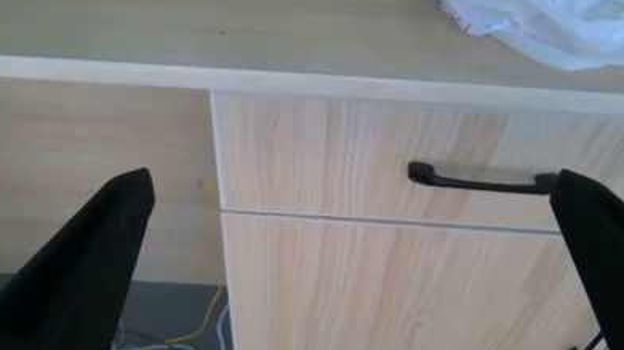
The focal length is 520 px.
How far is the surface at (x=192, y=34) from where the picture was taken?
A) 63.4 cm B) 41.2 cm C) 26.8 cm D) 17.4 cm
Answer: B)
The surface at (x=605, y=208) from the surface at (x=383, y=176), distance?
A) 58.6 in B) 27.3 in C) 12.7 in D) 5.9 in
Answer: C)
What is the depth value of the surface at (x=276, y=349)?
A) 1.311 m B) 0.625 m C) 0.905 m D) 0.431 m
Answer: B)
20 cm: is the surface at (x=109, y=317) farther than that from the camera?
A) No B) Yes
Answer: A)
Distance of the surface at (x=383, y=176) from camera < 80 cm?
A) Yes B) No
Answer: A)
